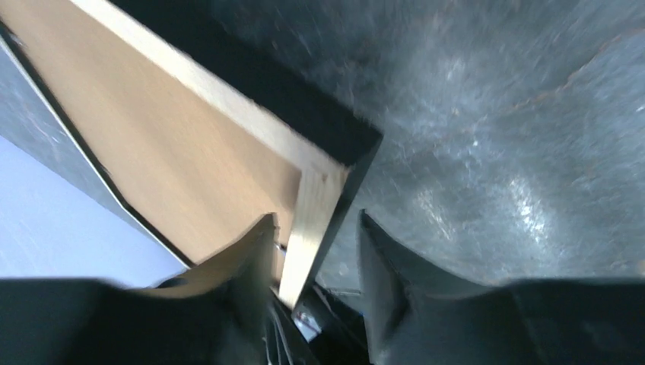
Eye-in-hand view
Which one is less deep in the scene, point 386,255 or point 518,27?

It looks like point 386,255 is nearer.

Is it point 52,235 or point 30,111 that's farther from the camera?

It's point 52,235.

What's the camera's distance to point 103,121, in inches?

Around 12.8 inches.

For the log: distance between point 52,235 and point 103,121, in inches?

Roughly 19.0 inches.

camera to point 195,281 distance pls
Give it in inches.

Roughly 2.9 inches.

